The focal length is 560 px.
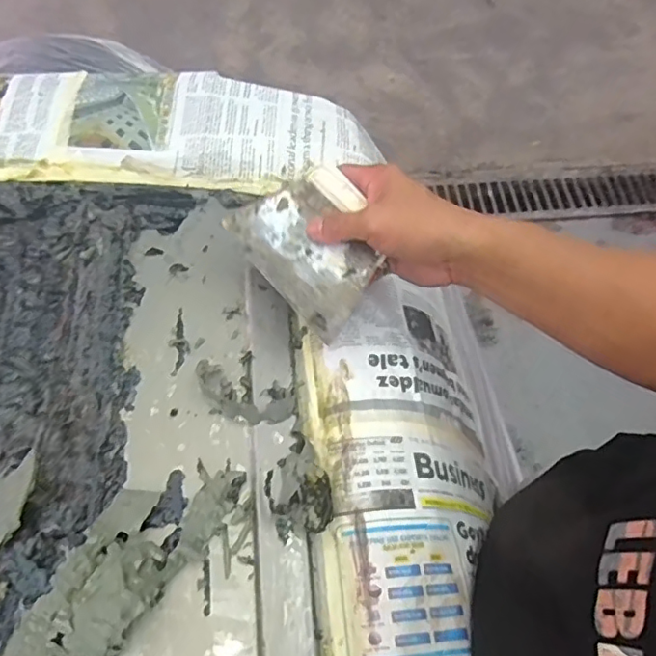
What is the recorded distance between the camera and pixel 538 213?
8.280 feet

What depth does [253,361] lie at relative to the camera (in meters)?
0.45

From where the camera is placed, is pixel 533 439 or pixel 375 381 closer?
pixel 375 381

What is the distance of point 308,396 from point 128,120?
36.1cm

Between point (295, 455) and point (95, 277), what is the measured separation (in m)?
0.23

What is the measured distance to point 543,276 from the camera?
1.247 ft

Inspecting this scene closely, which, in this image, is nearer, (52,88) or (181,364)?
(181,364)

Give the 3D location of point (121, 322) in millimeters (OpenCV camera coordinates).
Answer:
(-173, -4, 464)

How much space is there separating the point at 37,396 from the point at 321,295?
0.23m

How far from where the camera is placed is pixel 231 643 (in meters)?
0.35

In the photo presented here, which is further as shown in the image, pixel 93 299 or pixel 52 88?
pixel 52 88

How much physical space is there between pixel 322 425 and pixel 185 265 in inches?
7.55

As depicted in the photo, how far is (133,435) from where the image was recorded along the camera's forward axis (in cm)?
41.7

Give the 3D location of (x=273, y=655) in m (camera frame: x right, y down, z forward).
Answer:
(-0.034, 0.205, 0.348)

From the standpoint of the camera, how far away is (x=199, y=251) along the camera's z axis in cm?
50.8

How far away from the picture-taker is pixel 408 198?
1.299ft

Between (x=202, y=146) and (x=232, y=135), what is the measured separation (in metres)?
0.03

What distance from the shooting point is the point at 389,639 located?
355 millimetres

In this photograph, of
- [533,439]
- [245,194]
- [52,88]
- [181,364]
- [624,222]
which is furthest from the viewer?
[624,222]

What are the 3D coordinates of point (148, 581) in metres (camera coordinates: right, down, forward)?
(-0.111, 0.156, 0.343)

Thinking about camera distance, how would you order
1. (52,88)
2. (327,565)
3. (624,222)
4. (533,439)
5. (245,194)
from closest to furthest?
(327,565) < (245,194) < (52,88) < (533,439) < (624,222)

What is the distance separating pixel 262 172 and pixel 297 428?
27.1 cm

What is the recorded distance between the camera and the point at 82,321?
0.46m
